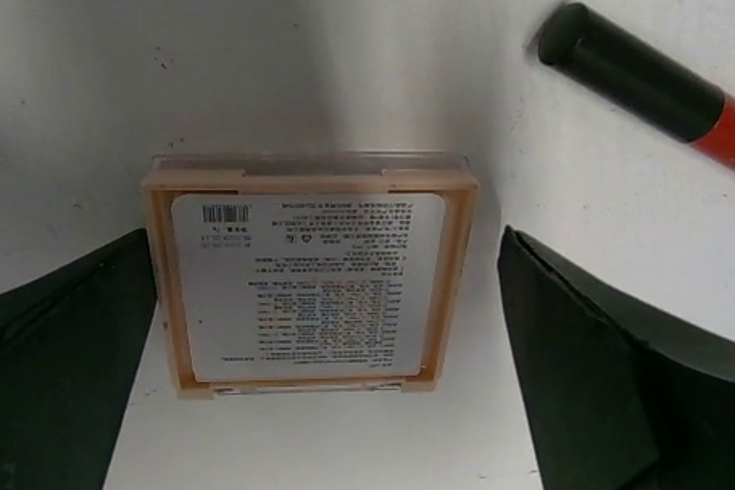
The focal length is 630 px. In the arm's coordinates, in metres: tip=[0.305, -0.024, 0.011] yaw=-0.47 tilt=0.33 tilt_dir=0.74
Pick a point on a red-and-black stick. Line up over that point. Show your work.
Red-and-black stick: pixel (589, 49)
Where the gripper would land: (328, 242)
Offset right in the image ≈ 0.051 m
Offset up in the image ≈ 0.050 m
Image right, in the arm's axes = (cos(yaw), sin(yaw)) = (cos(-0.47), sin(-0.47)) = (0.892, -0.453)
Image up, in the arm's axes = (-sin(yaw), cos(yaw)) = (0.453, 0.892)
Move = offset right × image right + offset up × image up = 0.051 × (0.892, -0.453) + 0.050 × (0.453, 0.892) = (0.068, 0.021) m
New position = tip + move = (0.305, -0.024) + (0.068, 0.021) = (0.373, -0.003) m
Distance to move = √(0.068² + 0.021²) = 0.071 m
Lined up before the move (within 0.02 m)? 0.071 ≥ 0.02, so no
